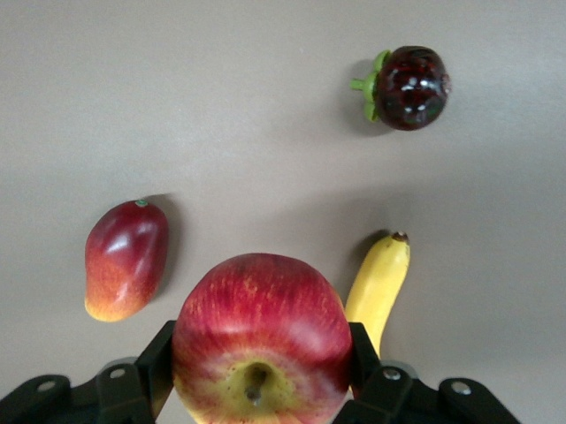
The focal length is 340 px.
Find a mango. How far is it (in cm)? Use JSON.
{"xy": [126, 258], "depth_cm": 28.0}
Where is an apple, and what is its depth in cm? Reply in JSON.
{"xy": [260, 331], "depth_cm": 11.3}
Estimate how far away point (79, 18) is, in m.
0.288
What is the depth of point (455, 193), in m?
0.312
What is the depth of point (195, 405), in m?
0.122
